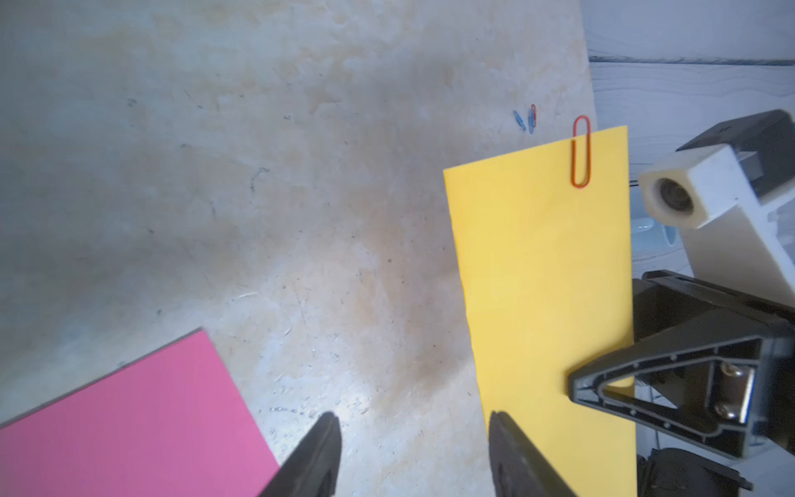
### tcp to the red paperclip located at (581, 157) along the approach axis, how far
Answer in a sentence.
The along-axis distance from the fingertips to the red paperclip located at (581, 157) works out to 0.060 m.

### In the wrist camera image, what side-to-side and up-down translation aligns the tool tip with the red paperclip located at (581, 157)? Answer in a sentence.
The gripper is lined up with the red paperclip located at (581, 157) once it moves 0.072 m to the right and 0.073 m up.

